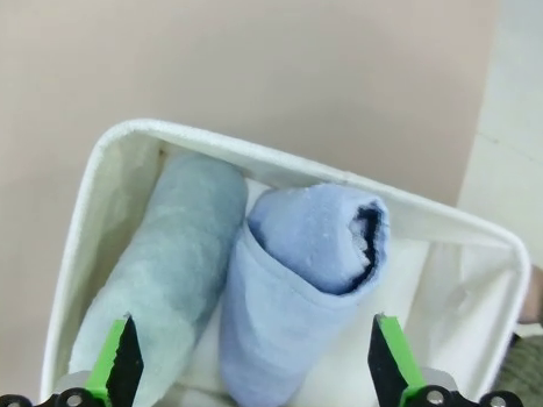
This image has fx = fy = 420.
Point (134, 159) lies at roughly 271 millimeters from the camera.
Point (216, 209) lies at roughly 304 millimeters from the camera.
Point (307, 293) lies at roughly 202 millimeters from the camera.
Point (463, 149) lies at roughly 373 millimeters from the camera.
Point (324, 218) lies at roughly 183 millimeters from the camera.
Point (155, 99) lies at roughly 352 millimeters from the camera.
